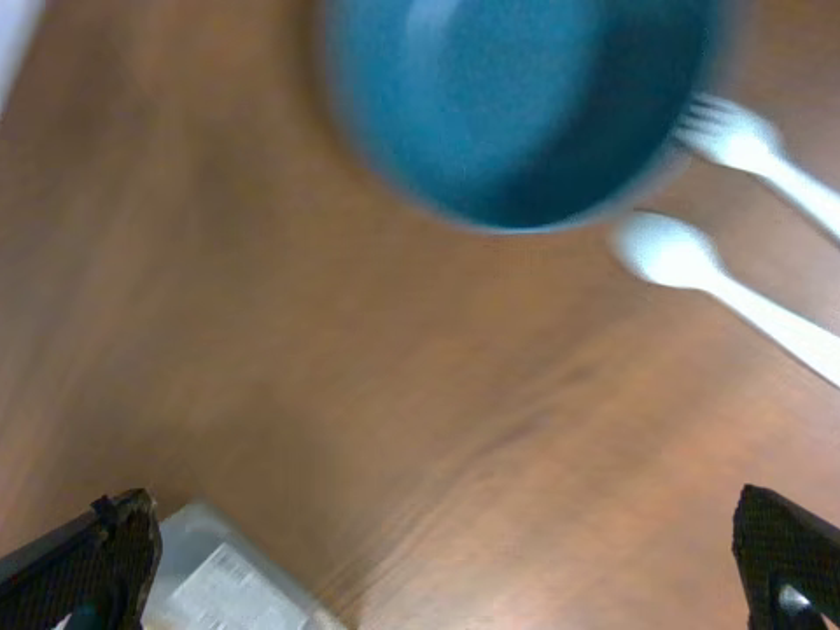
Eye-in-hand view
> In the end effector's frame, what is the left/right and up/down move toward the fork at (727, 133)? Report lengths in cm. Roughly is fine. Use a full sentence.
For a straight-on approach to the fork, shift the end effector 14 cm to the right and 4 cm up.
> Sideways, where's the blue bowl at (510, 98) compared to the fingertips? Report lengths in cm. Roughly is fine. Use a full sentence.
The side offset from the fingertips to the blue bowl works out to 4 cm to the right.
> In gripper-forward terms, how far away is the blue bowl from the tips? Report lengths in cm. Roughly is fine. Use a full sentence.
The gripper's remaining advance to be level with the blue bowl is 26 cm.
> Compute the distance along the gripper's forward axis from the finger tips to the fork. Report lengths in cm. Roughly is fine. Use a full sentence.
Moving straight along its axis, the tool tip reaches the level of the fork after 22 cm.
